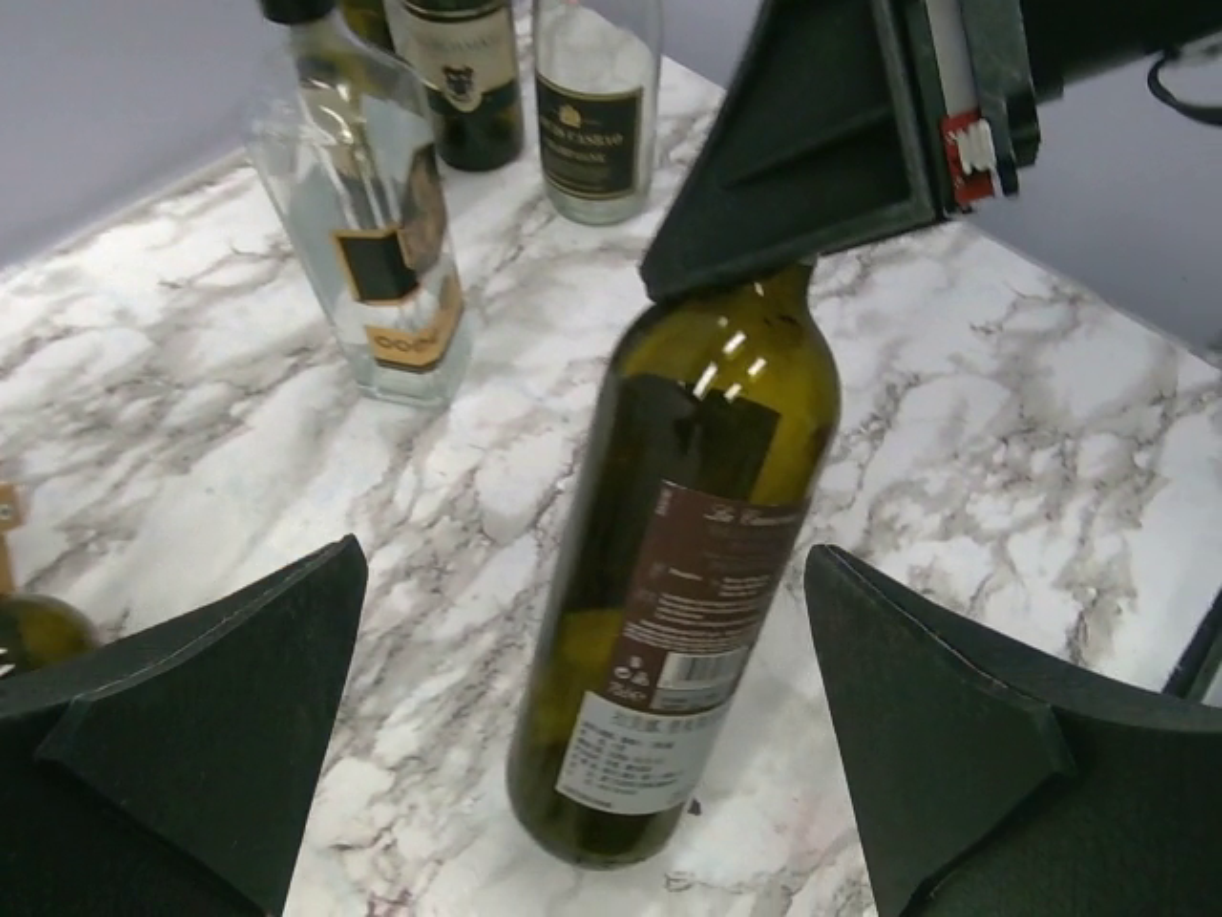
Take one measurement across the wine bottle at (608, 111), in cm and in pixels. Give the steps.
Real size ≈ 7.6 cm
Opposite edges: (539, 111), (655, 111)
Apparent size = 655 − 539 = 116 px
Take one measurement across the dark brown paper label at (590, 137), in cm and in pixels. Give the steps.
Real size ≈ 6.7 cm
Opposite edges: (540, 134), (637, 141)
Apparent size = √((637 − 540)² + (141 − 134)²) = 97 px
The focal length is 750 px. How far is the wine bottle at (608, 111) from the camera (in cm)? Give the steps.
Distance from the camera = focal length × real size ÷ apparent size = 750 × 7.6 ÷ 116 = 49.1 cm
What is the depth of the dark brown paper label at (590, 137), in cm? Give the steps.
Distance from the camera = focal length × real size ÷ apparent size = 750 × 6.7 ÷ 97 = 51.8 cm
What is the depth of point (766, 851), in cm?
34.4
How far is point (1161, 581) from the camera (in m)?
0.419
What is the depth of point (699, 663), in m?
0.234
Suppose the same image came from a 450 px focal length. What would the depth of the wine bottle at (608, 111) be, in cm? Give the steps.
Distance from the camera = focal length × real size ÷ apparent size = 450 × 7.6 ÷ 116 = 29.5 cm
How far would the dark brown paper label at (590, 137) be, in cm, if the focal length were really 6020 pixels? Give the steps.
Distance from the camera = focal length × real size ÷ apparent size = 6020 × 6.7 ÷ 97 = 415.8 cm
